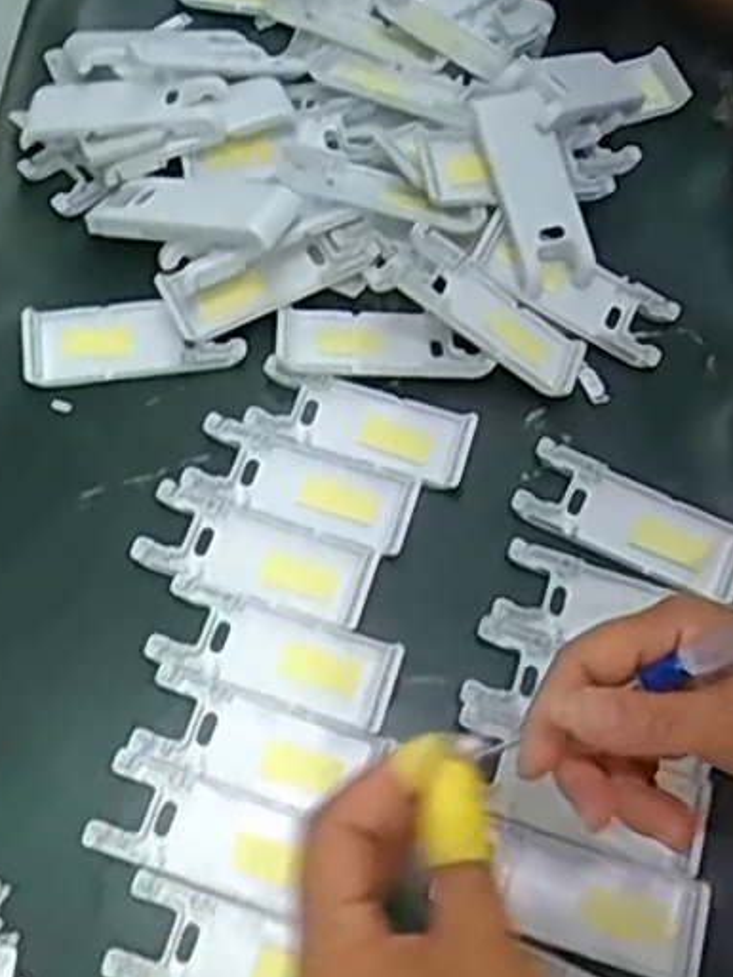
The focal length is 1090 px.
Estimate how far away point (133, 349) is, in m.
0.53
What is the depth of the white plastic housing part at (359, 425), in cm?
51.9
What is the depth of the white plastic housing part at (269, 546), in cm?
49.3
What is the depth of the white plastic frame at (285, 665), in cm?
47.5
